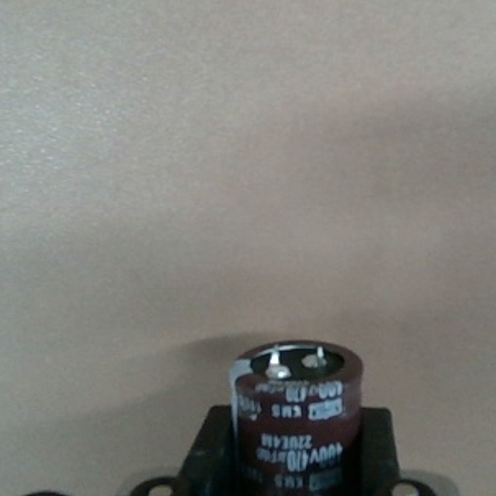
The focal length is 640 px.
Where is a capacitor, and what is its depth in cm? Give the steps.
Location: (297, 390)
Opposite edges: (239, 459), (359, 459)
Apparent span = 359 - 239 = 120 px
True span ~ 2.5 cm
Depth = focal length * true span / apparent span = 640 * 2.5 / 120 = 13.3 cm
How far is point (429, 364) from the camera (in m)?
0.189
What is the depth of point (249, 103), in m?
0.176
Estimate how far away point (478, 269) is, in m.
0.185
